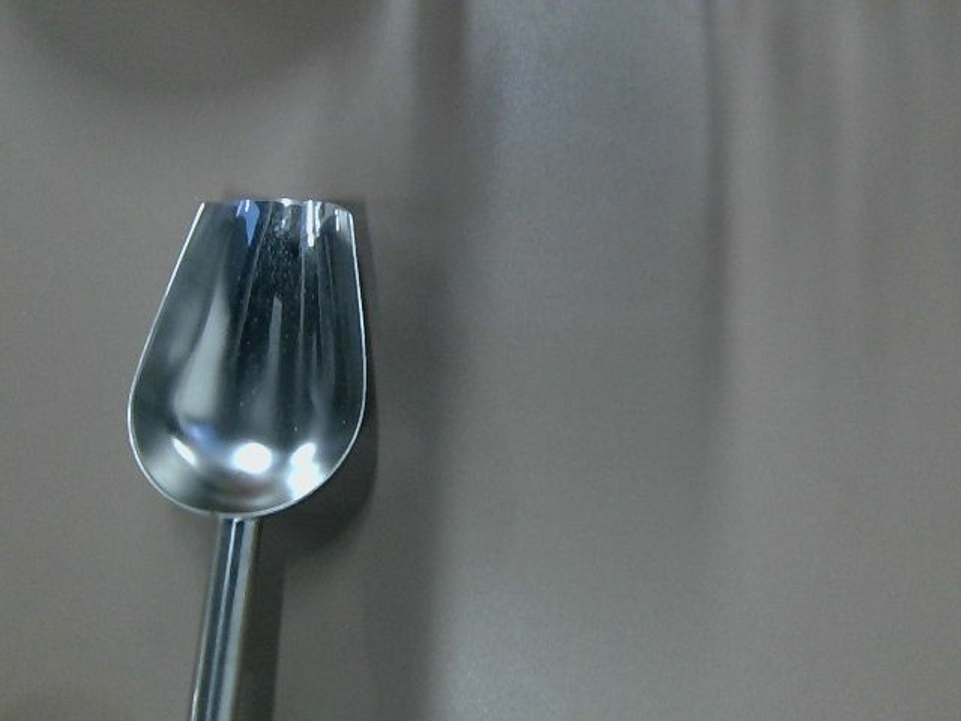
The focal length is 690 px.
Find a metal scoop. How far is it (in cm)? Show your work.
Pixel: (248, 394)
Edges: (128, 411), (322, 484)
Apparent span = √((322 - 128)² + (484 - 411)²) = 207 px
Real span ≈ 8.5 cm
Distance = focal length · real span / apparent span = 690 · 8.5 / 207 = 28.3 cm
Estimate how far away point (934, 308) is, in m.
0.321
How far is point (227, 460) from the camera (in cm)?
29.0
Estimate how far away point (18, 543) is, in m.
0.323
